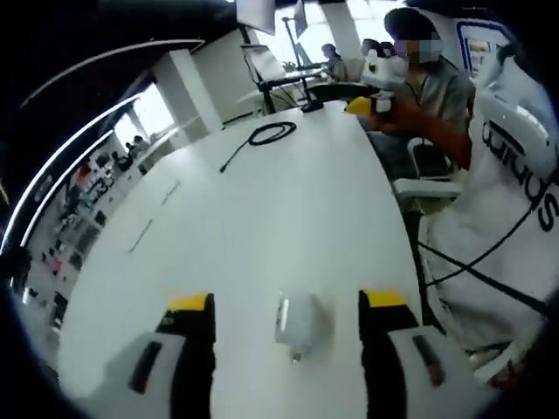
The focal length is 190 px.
- Please report the distance between the lens and the desk @ [262, 217].
- about 29.2 centimeters
- Less than 20 centimeters between the lens and pixel [140, 230]? (yes/no)
- no
- The desk @ [262, 217] and pixel [258, 359]: distance?
- about 20.6 centimeters
- Give the depth of pixel [242, 82] relative to the camera.
- about 414.2 centimeters
- Please verify whether the lens is less than 8 centimeters from pixel [258, 359]. (yes/no)
- no
